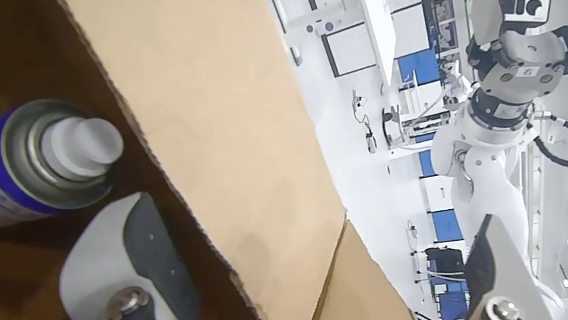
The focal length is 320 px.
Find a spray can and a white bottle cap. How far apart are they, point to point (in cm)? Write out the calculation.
Spray can: at (43, 159), depth ≈ 10.4 cm
White bottle cap: at (80, 149), depth ≈ 10.4 cm
Gap in the image plane ≈ 1.3 cm
Depth gap = 10.4 - 10.4 = 0.0 cm
Distance = √(gap in the image plane² + depth gap²) = √(1.3² + 0.0²) = 1.3 cm
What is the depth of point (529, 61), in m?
0.290
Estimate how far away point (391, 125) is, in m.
4.659
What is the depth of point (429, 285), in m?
5.395
